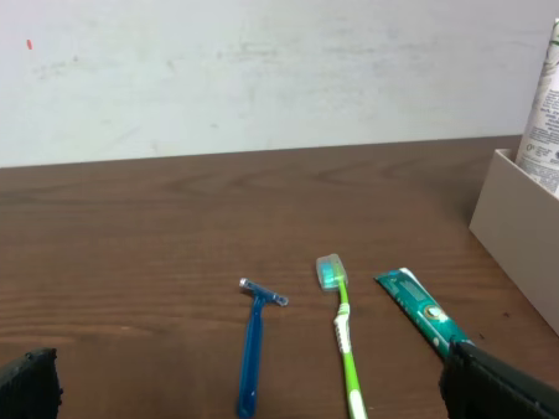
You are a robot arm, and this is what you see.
Query: If the teal toothpaste tube at (439, 329) were stacked directly on top of the blue razor at (265, 296), which way would the teal toothpaste tube at (439, 329) have to shift sideways in the image: right or left?
Result: left
Query: If horizontal pixel positions are counted from the image's right edge, is the toothbrush at (331, 273)'s value larger or smaller than the gripper's?
Result: smaller
Query: After rotating the frame by 180°, which direction from the toothbrush at (331, 273), left or right, would you look to find the teal toothpaste tube at (439, 329)?
Result: left
